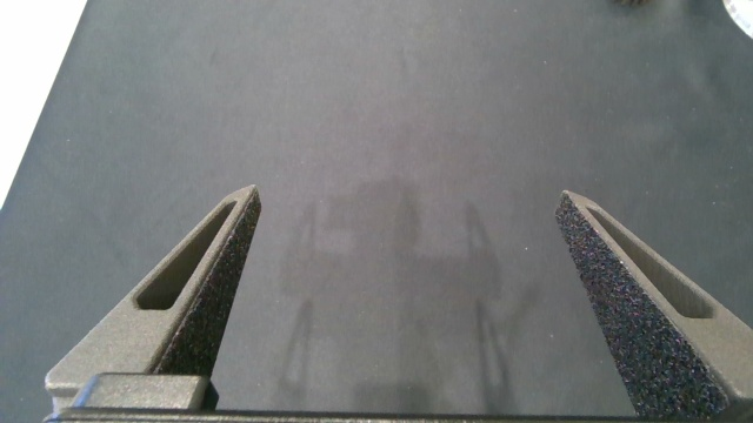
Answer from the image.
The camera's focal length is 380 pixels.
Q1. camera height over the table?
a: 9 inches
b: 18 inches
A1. a

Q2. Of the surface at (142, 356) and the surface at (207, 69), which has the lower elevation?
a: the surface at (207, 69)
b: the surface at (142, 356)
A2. a

